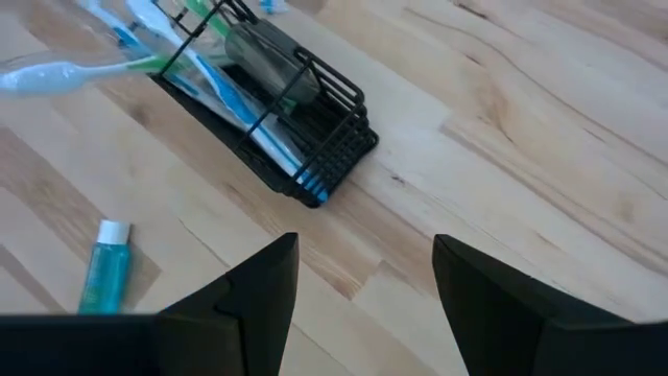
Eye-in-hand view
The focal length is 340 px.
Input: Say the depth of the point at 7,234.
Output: ~13.0in.
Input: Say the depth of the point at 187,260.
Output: ~11.8in.
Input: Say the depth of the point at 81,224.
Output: ~12.6in.
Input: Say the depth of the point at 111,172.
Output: ~12.7in.
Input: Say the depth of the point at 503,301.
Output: ~2.7in.
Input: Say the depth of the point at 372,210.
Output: ~11.0in.
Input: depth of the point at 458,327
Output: ~3.5in.
